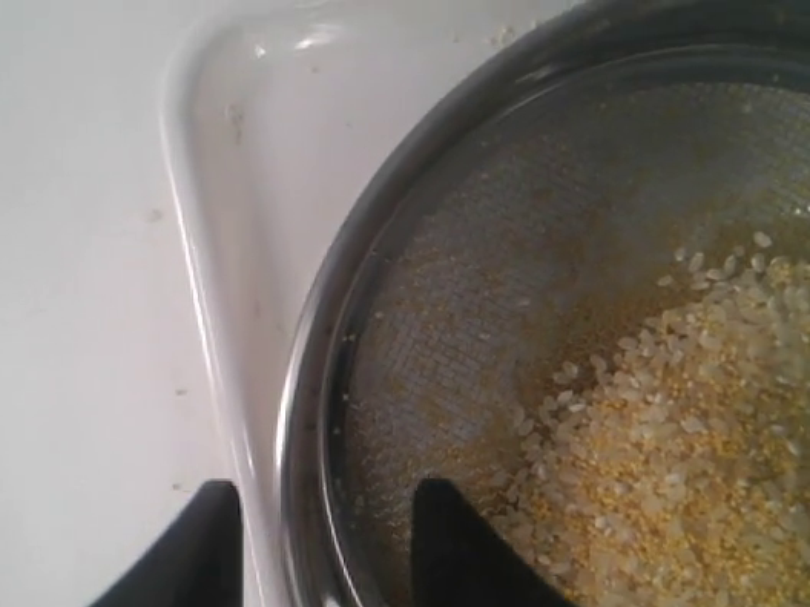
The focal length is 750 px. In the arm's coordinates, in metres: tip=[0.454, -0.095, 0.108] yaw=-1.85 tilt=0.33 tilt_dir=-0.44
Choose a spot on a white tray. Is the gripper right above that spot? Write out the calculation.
White tray: pixel (290, 103)
Spot straight below the gripper: (307, 446)
Offset right in the image ~ -0.005 m
Offset up in the image ~ 0.089 m
Image right, in the arm's axes = (cos(yaw), sin(yaw)) = (cos(-1.85), sin(-1.85)) = (-0.276, -0.961)
Image up, in the arm's axes = (-sin(yaw), cos(yaw)) = (0.961, -0.276)
Move = offset right * image right + offset up * image up = -0.005 * (-0.276, -0.961) + 0.089 * (0.961, -0.276) = (0.087, -0.020) m
Goal = tip + move = (0.454, -0.095) + (0.087, -0.020) = (0.541, -0.115) m
Distance to move = sqrt(0.087**2 + (-0.020)**2) = 0.089 m
Lined up (within 0.02 m)? 0.089 >= 0.02, so no
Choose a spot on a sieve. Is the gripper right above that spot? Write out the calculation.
Sieve: pixel (637, 129)
Spot straight below the gripper: (307, 446)
Offset right in the image ~ 0.083 m
Offset up in the image ~ 0.082 m
Image right, in the arm's axes = (cos(yaw), sin(yaw)) = (cos(-1.85), sin(-1.85)) = (-0.276, -0.961)
Image up, in the arm's axes = (-sin(yaw), cos(yaw)) = (0.961, -0.276)
Move = offset right * image right + offset up * image up = 0.083 * (-0.276, -0.961) + 0.082 * (0.961, -0.276) = (0.056, -0.102) m
Goal = tip + move = (0.454, -0.095) + (0.056, -0.102) = (0.510, -0.197) m
Distance to move = sqrt(0.056**2 + (-0.102)**2) = 0.116 m
Lined up (within 0.02 m)? 0.116 >= 0.02, so no
